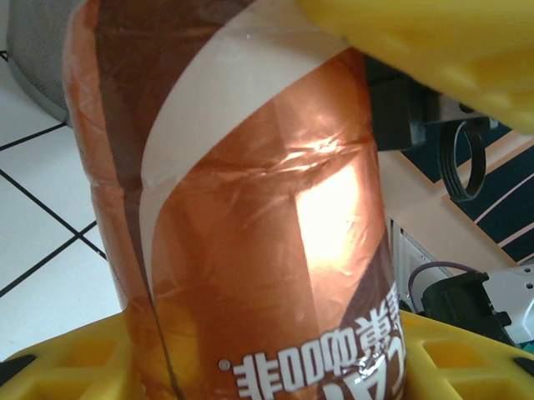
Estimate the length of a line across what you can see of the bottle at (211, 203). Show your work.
Physical size: about 5.0 cm
Endpoints: (98, 220), (378, 179)
Apparent size = sqrt((378 - 98)^2 + (220 - 179)^2) = 283 px
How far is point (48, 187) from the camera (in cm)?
28.8
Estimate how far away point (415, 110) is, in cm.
11.2
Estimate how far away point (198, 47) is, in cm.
4.4
